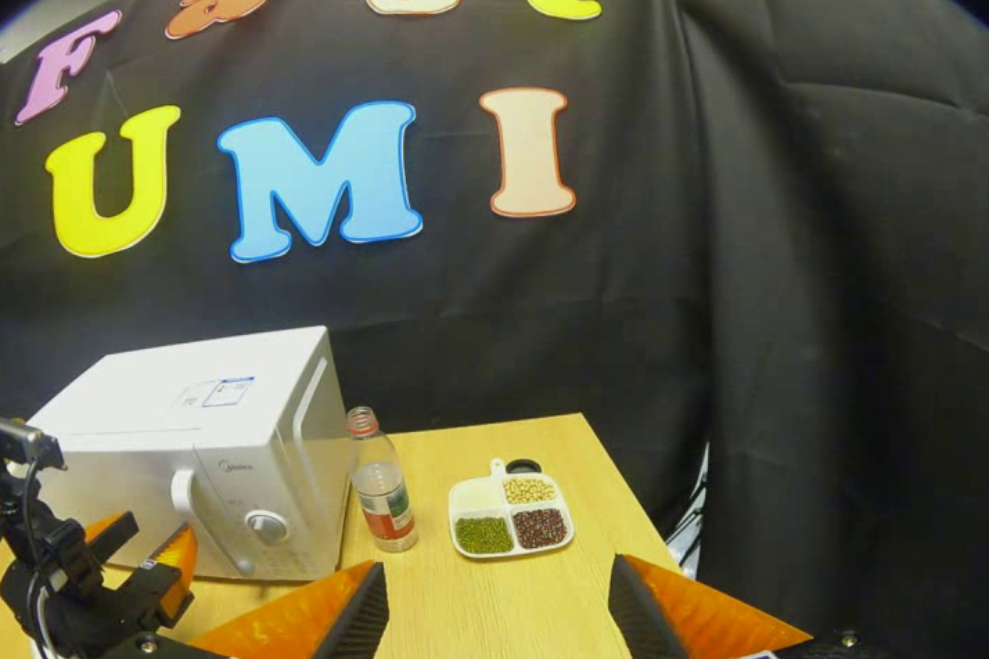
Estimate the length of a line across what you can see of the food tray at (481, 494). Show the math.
True size ≈ 15.7 cm
Edges: (449, 508), (567, 508)
Apparent size = 567 - 449 = 118 px
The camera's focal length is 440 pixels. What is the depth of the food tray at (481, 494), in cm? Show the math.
Distance = focal length · true size / apparent size = 440 · 15.7 / 118 = 58.5 cm
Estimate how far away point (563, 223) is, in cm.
77.0
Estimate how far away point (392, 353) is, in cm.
80.3
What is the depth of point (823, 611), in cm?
55.2
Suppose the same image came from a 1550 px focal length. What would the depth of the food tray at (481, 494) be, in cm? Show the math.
Distance = focal length · true size / apparent size = 1550 · 15.7 / 118 = 206.2 cm
